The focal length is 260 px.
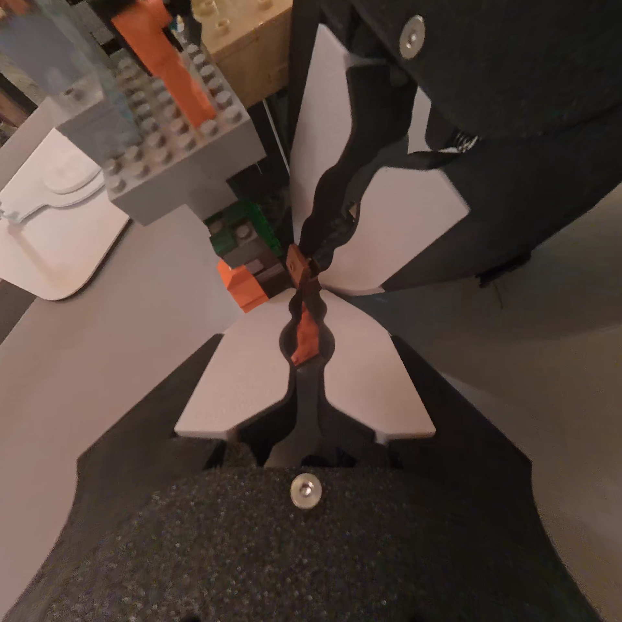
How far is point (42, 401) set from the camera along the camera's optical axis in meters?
0.173

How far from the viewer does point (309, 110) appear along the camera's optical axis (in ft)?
0.287

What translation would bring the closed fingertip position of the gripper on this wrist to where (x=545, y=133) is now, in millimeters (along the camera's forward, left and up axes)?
(-99, -42, 21)

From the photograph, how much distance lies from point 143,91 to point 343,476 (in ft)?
0.407

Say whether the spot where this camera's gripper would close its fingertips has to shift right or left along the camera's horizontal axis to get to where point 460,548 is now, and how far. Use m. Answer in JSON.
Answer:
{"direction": "right", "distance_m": 0.026}

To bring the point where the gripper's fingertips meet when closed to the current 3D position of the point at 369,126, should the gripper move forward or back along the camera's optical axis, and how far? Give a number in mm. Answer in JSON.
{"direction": "back", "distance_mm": 65}

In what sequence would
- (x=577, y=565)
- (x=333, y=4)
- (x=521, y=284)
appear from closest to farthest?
(x=333, y=4) → (x=577, y=565) → (x=521, y=284)

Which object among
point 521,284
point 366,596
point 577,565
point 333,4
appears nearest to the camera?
point 366,596

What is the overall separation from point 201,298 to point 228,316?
2.5 cm

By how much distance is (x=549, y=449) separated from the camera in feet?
0.375

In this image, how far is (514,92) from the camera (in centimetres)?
4.4

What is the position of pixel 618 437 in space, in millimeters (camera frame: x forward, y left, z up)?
(111, -130, -54)

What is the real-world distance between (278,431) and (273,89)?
124 mm

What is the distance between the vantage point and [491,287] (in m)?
0.140

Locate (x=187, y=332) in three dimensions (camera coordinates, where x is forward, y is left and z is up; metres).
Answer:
(0.169, 0.080, -0.014)

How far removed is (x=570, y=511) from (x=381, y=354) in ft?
0.355

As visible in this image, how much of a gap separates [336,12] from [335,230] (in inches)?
3.70

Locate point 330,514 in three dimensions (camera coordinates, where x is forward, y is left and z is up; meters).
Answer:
(0.046, -0.004, -0.036)

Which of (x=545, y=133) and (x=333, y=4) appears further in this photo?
(x=333, y=4)

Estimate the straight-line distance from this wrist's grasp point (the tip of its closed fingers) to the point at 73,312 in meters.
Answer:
0.182

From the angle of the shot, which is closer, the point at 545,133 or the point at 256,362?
the point at 545,133

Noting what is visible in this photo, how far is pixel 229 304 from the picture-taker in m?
0.169

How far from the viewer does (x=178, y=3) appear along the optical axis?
58mm

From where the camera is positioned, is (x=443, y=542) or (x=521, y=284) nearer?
(x=443, y=542)

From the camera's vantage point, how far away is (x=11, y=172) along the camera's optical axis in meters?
0.267

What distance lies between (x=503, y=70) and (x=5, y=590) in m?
0.289

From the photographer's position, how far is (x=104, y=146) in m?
0.078
